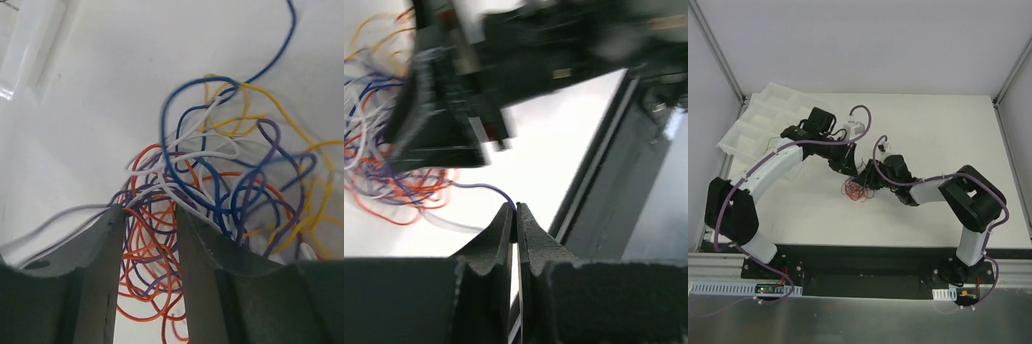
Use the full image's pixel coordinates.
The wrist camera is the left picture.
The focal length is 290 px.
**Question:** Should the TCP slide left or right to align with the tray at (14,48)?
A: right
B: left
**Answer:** B

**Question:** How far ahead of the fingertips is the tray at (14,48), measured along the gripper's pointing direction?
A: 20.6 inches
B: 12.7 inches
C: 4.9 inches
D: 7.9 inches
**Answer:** D

